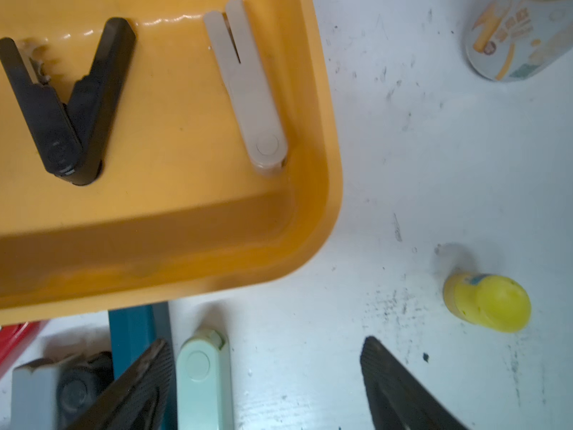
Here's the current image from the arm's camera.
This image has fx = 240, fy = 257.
The small yellow cap @ (486,301) is how far from the camera?
approximately 16.5cm
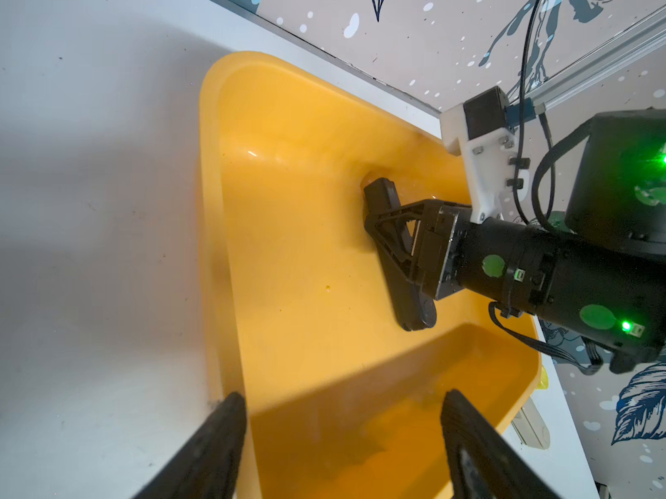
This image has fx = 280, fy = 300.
The spot at (186,306) is how far from the camera?
approximately 16.6cm
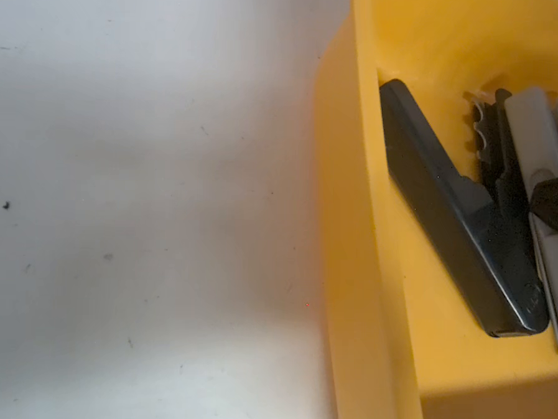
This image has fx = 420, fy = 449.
The spot at (529,345) is how far from the camera?
approximately 23.2cm
